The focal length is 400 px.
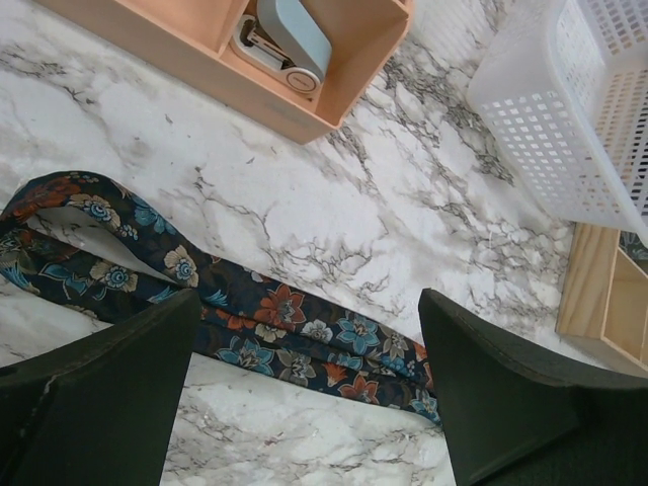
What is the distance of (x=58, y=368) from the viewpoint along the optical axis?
3.05 inches

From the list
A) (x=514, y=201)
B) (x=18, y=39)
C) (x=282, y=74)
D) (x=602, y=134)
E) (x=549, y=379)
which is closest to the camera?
(x=549, y=379)

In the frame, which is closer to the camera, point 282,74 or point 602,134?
point 282,74

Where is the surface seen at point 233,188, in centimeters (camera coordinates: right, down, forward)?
(-6.1, -3.8, 25.8)

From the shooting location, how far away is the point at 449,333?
0.115 m

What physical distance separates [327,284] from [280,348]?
0.198 feet

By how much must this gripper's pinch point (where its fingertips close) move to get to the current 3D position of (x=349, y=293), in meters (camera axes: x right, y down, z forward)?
(0.024, 0.016, 0.157)

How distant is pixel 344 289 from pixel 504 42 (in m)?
0.279

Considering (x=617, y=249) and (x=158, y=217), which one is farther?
(x=617, y=249)

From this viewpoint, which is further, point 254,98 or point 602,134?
point 602,134

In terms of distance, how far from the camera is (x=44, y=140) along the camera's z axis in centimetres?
20.3

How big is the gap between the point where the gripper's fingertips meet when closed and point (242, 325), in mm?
114

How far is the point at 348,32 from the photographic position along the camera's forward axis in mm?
250

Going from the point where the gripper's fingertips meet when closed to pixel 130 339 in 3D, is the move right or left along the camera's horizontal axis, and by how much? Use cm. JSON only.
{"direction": "left", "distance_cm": 4.2}

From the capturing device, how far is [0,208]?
0.193 meters

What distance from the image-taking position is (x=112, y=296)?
209 mm

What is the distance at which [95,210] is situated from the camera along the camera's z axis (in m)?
0.194

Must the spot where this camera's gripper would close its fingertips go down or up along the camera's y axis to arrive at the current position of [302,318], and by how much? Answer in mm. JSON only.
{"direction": "down", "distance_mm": 29}

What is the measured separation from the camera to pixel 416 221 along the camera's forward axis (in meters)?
0.348

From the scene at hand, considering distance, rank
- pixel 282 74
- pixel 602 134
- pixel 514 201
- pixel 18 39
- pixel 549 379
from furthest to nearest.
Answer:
pixel 602 134 > pixel 514 201 > pixel 282 74 > pixel 18 39 > pixel 549 379

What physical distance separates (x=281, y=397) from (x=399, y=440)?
0.405ft

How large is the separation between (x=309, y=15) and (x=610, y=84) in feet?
1.652

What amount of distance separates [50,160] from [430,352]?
209 mm

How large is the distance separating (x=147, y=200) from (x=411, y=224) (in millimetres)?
212

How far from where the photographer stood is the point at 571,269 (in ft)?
1.591

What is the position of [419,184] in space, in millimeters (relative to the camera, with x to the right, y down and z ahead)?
(82, -56, 352)

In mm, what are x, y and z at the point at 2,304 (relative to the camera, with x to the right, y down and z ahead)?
(-159, 28, 192)
